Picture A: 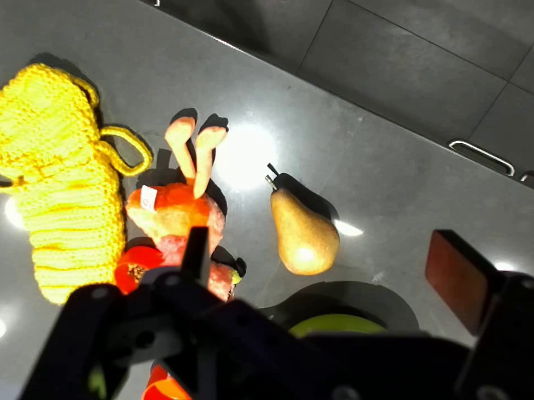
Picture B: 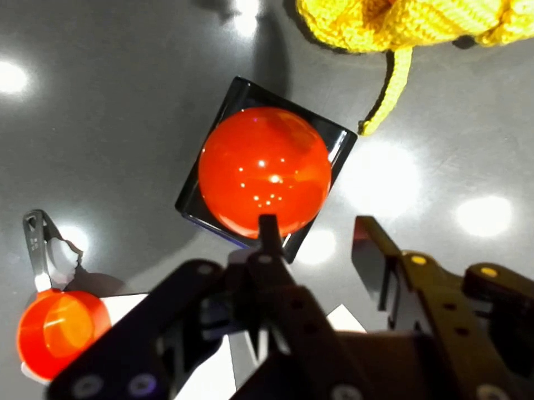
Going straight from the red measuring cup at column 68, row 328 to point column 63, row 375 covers 0.35 meters.
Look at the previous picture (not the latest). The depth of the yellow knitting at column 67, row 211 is 0.45 meters.
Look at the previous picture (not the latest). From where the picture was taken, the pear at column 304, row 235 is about 0.42 meters away.
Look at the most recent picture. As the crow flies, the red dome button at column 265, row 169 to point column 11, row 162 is 0.27 meters.
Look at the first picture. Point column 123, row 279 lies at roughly 0.49 meters from the camera.
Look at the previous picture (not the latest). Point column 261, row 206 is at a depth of 0.47 meters.
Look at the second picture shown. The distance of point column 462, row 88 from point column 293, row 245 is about 0.20 meters.
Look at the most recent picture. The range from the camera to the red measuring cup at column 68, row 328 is 0.38 meters.
